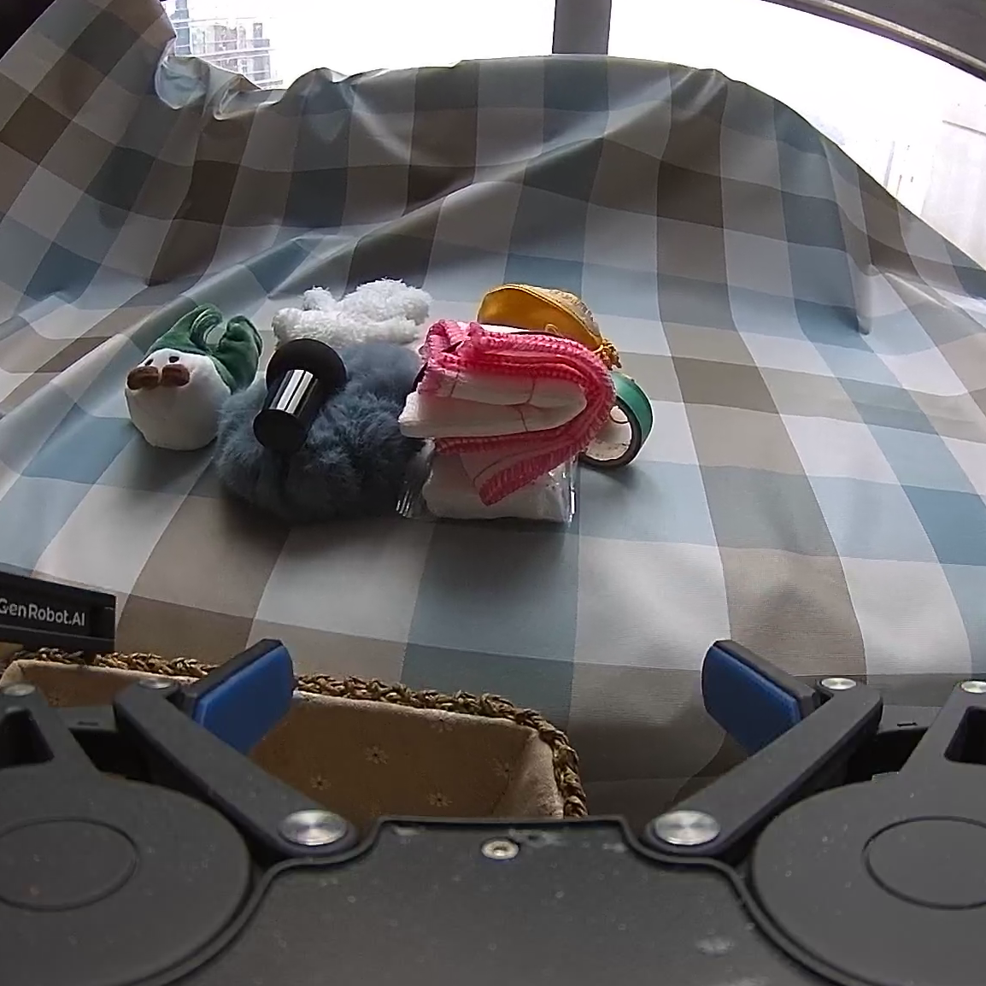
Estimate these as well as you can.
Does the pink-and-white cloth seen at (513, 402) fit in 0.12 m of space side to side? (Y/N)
Y

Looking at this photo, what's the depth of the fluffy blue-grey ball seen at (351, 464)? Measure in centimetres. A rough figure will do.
around 26 cm

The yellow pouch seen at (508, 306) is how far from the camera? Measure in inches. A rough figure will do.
around 12 in

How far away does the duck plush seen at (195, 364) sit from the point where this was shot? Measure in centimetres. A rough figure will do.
around 28 cm

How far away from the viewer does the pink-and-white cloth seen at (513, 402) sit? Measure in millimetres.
around 239 mm

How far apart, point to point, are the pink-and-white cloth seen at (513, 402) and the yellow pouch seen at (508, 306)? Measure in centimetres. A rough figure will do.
around 10 cm

